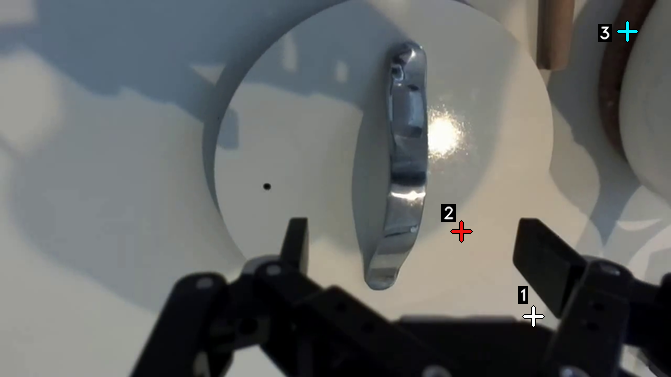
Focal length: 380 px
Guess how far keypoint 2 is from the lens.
25 centimeters.
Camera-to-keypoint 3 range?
21 centimeters.
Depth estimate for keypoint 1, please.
33 centimeters.
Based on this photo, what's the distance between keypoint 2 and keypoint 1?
13 centimeters.
